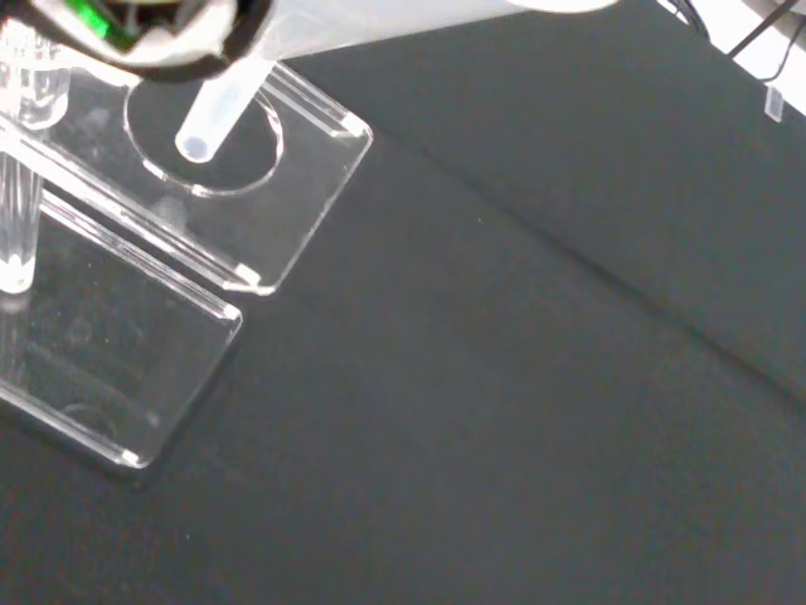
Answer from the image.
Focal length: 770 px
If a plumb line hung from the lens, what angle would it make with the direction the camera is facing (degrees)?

37

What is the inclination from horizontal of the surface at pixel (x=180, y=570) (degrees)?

0

